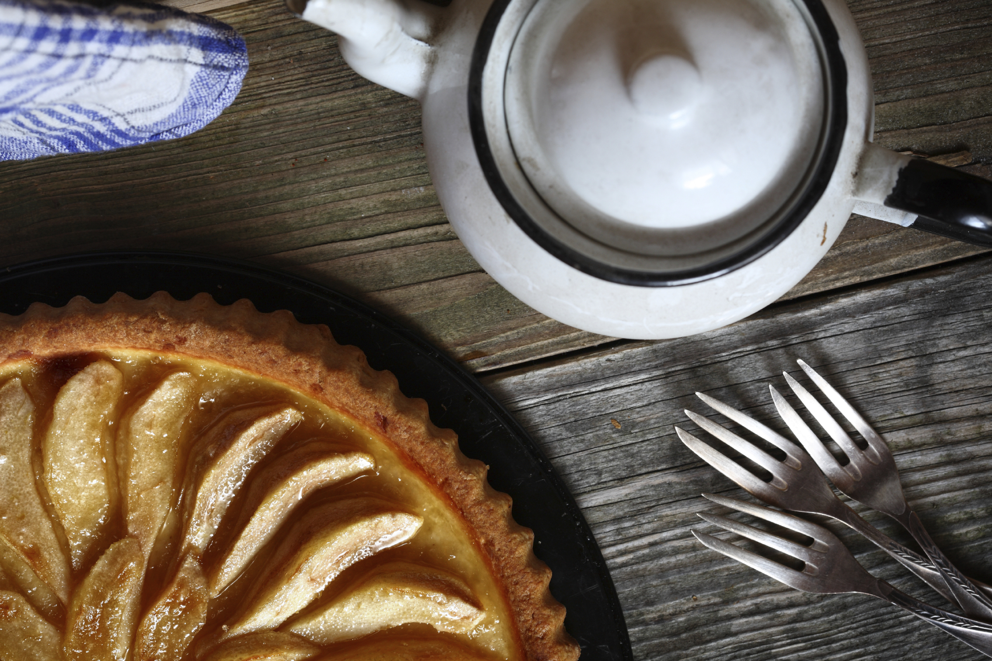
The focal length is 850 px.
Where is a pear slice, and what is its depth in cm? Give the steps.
Position in the image: (82, 457)
Opposite edges: (75, 568), (89, 364)
Apparent size = √((89 − 75)² + (568 − 364)²) = 204 px
True size ≈ 6.5 cm
Depth = focal length × true size ÷ apparent size = 850 × 6.5 ÷ 204 = 27.1 cm
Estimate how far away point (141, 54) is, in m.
0.225
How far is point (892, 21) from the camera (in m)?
0.310
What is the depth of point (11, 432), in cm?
26.8
